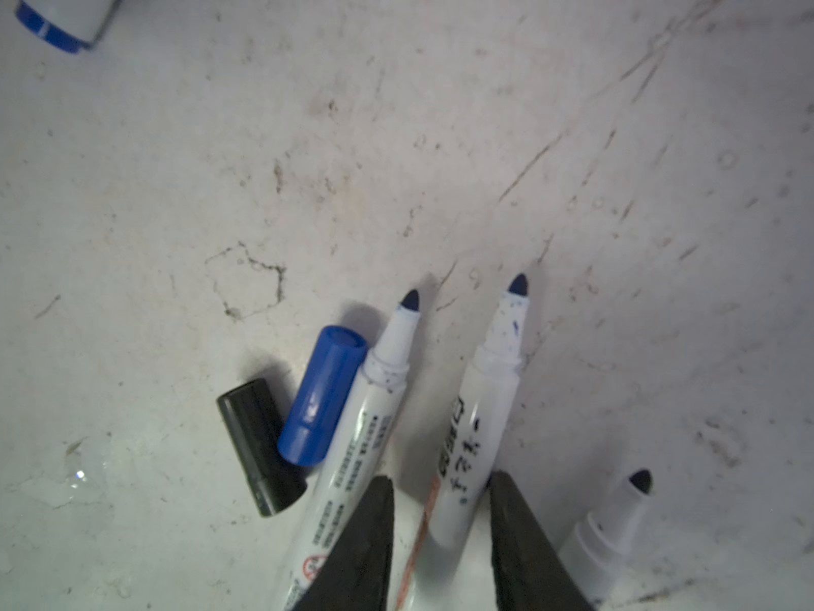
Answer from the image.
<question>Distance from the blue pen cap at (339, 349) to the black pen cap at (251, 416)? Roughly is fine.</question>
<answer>3 cm.</answer>
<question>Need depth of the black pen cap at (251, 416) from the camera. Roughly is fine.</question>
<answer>10 cm.</answer>
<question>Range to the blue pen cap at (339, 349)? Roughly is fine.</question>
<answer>9 cm.</answer>
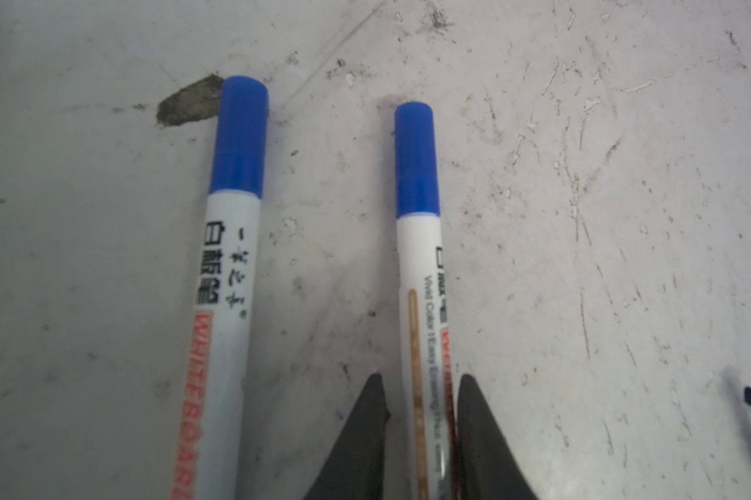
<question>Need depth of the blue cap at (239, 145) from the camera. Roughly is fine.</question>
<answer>10 cm.</answer>
